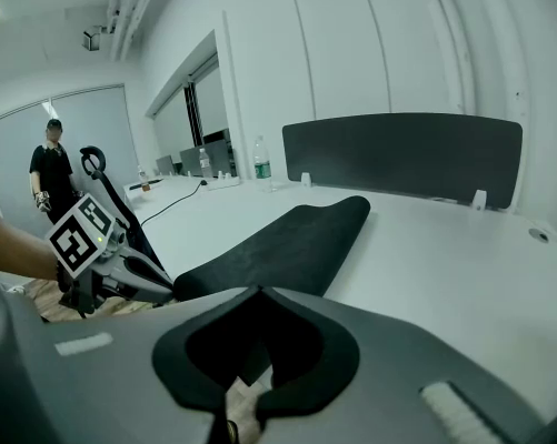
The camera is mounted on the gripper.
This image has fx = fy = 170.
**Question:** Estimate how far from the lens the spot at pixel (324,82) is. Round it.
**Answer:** The camera is 53 cm from the spot at pixel (324,82).

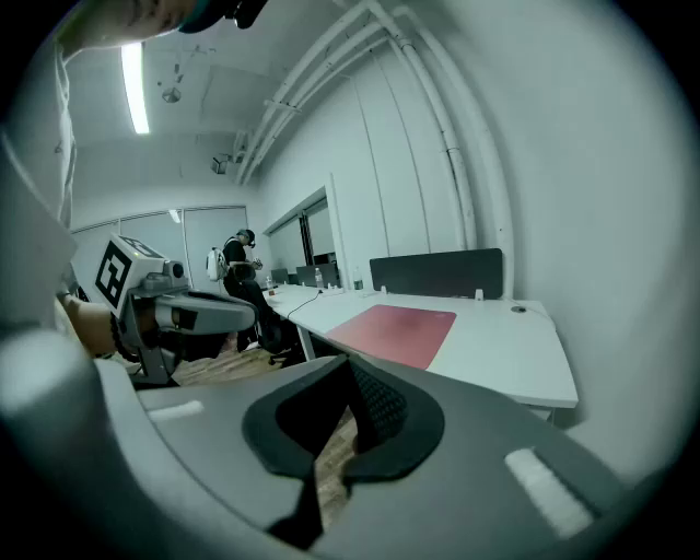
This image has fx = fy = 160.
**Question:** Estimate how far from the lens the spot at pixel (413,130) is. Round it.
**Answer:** The camera is 80 cm from the spot at pixel (413,130).

